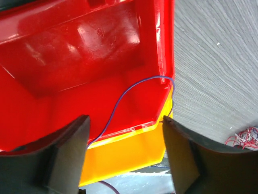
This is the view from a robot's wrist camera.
How far in the gripper's pointing direction does the red bin at (60, 60) lie beyond the fingertips in cm? Digits only.
5.4
In order to align with the red bin at (60, 60), should the arm translate left or right?
left
